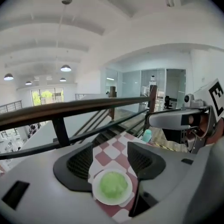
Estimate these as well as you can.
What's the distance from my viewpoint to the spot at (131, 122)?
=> 2.79 metres
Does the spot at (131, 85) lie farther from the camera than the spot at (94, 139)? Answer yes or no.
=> yes
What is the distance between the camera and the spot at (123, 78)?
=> 4.09 metres
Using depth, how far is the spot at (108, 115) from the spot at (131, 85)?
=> 2.59 metres
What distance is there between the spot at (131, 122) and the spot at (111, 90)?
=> 1.55 metres
